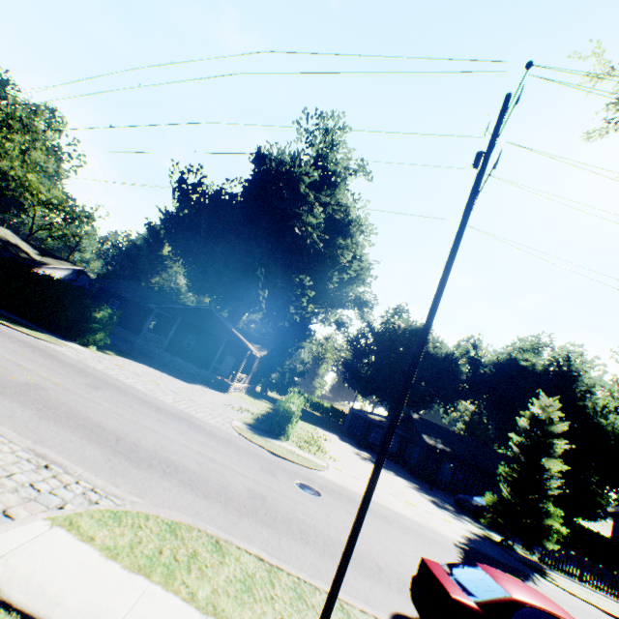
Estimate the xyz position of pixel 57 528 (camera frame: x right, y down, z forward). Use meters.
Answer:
(-3.83, 3.33, 4.71)

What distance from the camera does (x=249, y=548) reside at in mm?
6367

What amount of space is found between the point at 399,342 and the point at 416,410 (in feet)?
54.5

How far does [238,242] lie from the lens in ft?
106

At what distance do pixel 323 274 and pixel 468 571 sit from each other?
37.3 m

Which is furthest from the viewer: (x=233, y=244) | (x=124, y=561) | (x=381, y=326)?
(x=381, y=326)

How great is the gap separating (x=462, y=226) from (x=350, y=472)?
16.8 m

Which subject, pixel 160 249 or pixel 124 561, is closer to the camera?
pixel 124 561

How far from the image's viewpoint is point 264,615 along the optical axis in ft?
15.9

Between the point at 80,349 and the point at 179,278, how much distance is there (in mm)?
53106

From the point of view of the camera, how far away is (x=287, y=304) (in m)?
37.1

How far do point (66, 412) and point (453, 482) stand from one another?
94.3 feet

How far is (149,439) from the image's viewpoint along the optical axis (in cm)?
989

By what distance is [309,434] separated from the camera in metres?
26.3

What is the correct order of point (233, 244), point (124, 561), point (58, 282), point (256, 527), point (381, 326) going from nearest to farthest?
point (124, 561), point (256, 527), point (58, 282), point (233, 244), point (381, 326)

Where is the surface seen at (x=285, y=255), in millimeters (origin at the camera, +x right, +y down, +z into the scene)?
(-2696, -6108, 35219)

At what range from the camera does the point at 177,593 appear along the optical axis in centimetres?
452

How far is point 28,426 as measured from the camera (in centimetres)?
742

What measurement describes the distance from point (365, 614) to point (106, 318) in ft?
69.5

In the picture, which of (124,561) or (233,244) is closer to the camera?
(124,561)

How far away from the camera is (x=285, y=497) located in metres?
10.2

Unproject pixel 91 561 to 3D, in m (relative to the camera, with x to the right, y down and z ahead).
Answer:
(-3.11, 3.59, 4.41)

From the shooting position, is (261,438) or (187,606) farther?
(261,438)
